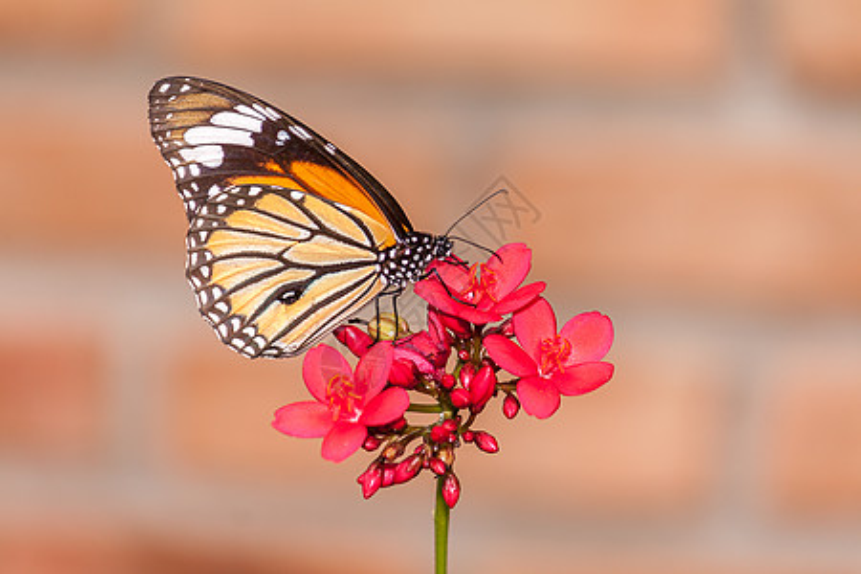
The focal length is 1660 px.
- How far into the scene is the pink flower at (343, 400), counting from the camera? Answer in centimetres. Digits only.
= 26.2
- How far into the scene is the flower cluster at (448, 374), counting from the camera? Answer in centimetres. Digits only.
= 26.4
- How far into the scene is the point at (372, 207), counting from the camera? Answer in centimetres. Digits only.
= 32.0
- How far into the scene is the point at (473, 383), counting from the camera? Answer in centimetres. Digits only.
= 25.8
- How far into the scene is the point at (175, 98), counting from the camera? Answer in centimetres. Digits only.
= 31.7
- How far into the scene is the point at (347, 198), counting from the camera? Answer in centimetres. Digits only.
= 32.1
